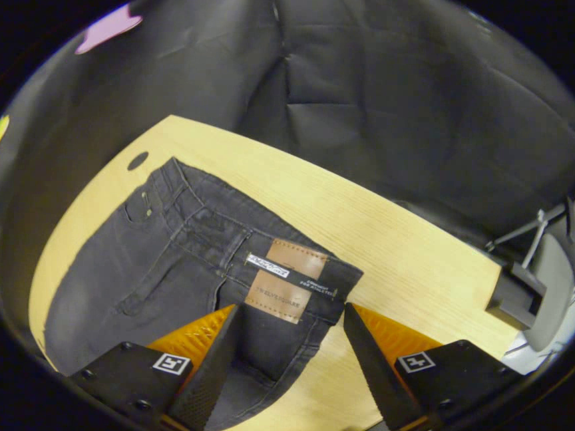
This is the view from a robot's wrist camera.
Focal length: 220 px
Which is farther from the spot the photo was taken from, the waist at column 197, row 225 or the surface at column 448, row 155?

The surface at column 448, row 155

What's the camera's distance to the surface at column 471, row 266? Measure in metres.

Approximately 0.160 m

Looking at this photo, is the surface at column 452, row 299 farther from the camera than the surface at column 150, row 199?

No

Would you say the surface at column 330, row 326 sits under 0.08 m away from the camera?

No

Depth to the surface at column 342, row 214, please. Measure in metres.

Approximately 0.220 m

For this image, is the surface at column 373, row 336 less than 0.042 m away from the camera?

No

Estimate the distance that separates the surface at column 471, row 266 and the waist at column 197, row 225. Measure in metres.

Approximately 0.308 m

